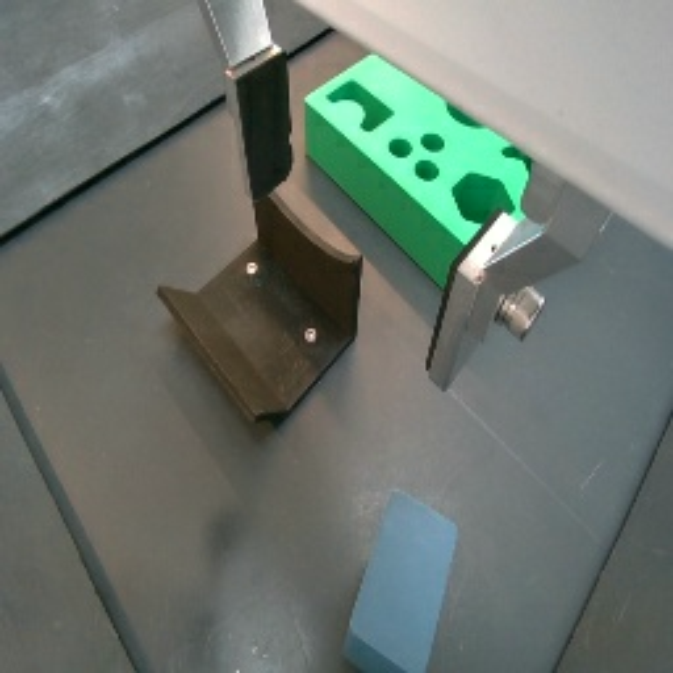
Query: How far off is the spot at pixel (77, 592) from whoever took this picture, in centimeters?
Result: 24 cm.
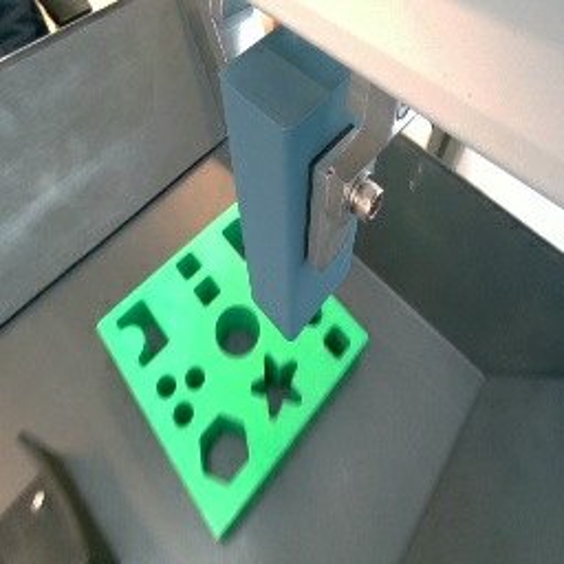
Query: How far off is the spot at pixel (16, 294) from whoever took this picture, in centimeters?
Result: 45 cm.
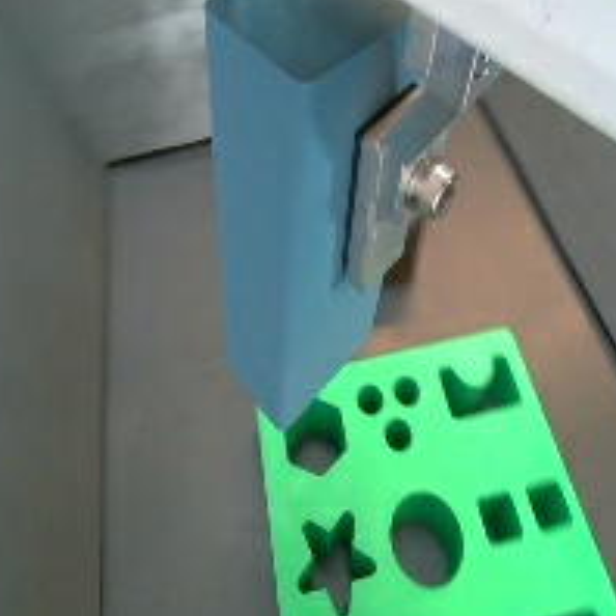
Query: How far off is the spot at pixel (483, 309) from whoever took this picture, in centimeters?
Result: 51 cm.
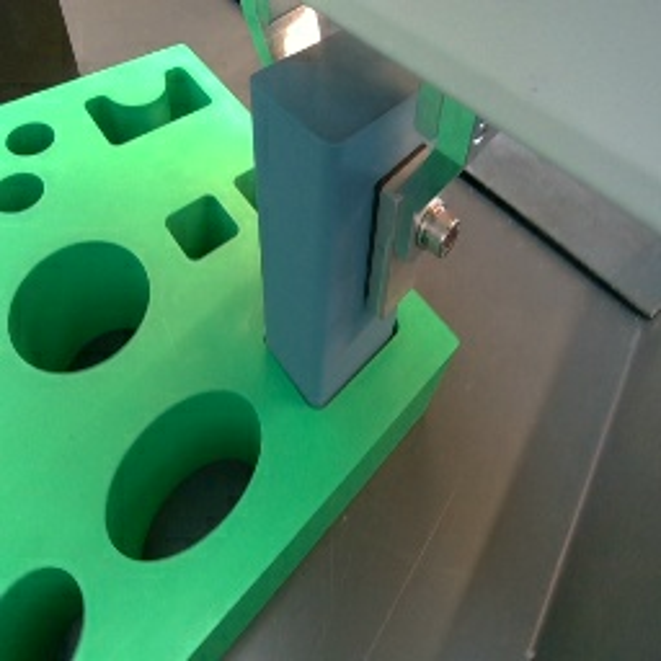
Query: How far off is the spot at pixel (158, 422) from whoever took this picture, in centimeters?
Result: 15 cm.
